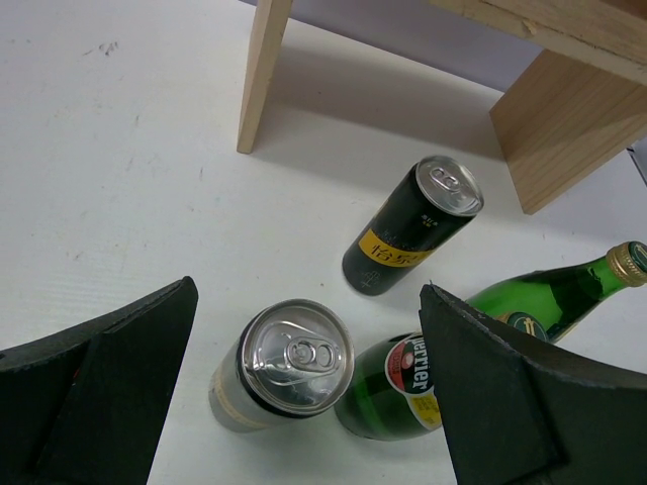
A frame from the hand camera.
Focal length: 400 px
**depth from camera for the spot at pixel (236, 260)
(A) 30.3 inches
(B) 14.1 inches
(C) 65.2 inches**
(B) 14.1 inches

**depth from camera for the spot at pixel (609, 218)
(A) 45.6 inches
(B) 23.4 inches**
(B) 23.4 inches

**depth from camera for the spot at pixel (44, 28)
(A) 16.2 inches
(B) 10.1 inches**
(A) 16.2 inches

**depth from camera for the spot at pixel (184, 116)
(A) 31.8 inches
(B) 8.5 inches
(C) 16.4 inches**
(C) 16.4 inches

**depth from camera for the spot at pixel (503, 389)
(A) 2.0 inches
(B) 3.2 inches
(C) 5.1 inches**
(B) 3.2 inches

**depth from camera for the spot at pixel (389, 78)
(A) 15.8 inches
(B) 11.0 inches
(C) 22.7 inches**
(C) 22.7 inches

